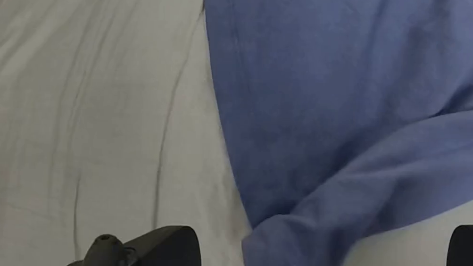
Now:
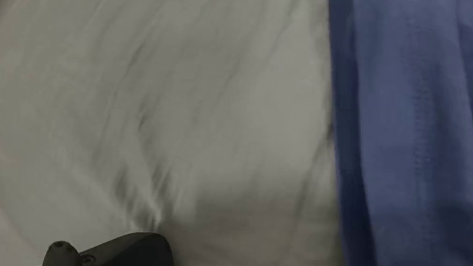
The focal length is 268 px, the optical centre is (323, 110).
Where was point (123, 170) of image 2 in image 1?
[126, 9]
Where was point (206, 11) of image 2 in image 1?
out of view
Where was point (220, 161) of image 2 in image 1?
out of view
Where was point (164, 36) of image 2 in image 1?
out of view
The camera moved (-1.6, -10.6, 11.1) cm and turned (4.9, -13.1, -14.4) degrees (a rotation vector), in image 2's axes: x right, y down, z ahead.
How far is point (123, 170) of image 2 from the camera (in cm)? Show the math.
In image 1: (126, 9)
Lens distortion: too large to triangulate
Depth ≈ 7.1 cm
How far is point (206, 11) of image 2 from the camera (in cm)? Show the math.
In image 1: out of view, so can't triangulate
Depth ≈ 9.5 cm
